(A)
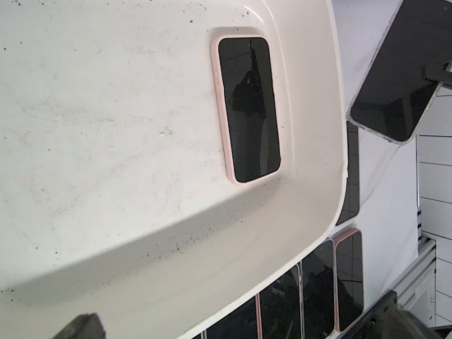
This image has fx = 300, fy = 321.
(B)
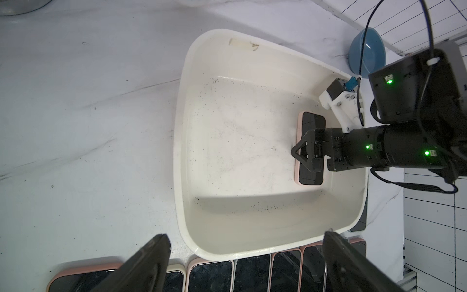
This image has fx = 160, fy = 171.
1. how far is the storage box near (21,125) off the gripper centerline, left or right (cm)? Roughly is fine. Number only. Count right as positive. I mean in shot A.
-15
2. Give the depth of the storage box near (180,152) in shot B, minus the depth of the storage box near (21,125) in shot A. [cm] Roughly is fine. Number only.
-4
